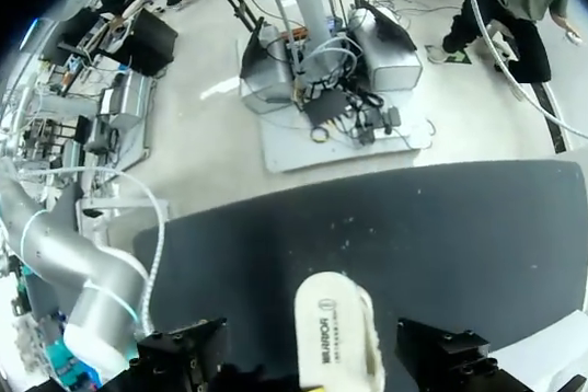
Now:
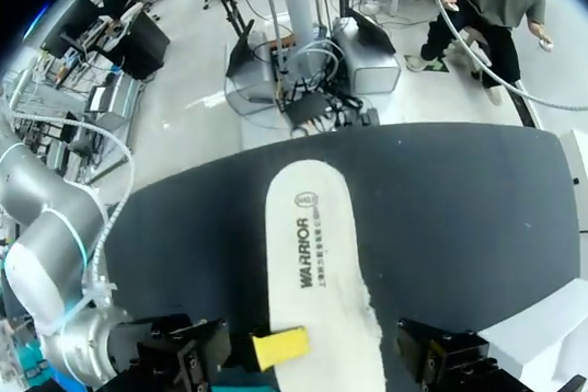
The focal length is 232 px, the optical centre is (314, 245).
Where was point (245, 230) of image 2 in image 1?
[273, 271]
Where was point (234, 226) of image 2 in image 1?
[263, 266]
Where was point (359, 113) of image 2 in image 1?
[380, 112]
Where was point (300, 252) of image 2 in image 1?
[322, 341]
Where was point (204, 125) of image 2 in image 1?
[222, 122]
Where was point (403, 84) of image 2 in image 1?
[425, 79]
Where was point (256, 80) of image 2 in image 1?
[272, 81]
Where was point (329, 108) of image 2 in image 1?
[349, 107]
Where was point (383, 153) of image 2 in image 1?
[402, 202]
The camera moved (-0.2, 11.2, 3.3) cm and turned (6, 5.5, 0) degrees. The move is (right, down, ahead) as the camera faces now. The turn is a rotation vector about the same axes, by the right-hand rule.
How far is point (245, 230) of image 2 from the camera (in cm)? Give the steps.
Match in image 1: (273, 271)
Lens distortion: small
With the camera's turn undone = (273, 271) rotated by (-6, -5.5, 0) degrees = (249, 297)
Parallax in y = 297 - 230 = 67 px
Pixels from centre = 297 - 245 = 52 px
Depth = (focal length * move down - pixels from centre * move ahead) / parallax = (232 * 11.2 - 52 * 3.3) / 67 = (2598.4 - 171.6) / 67 = 2426.8 / 67 = 36.2 cm
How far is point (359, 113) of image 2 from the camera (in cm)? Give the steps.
Match in image 1: (380, 112)
Lens distortion: too large to triangulate
Depth ~ 91.4 cm
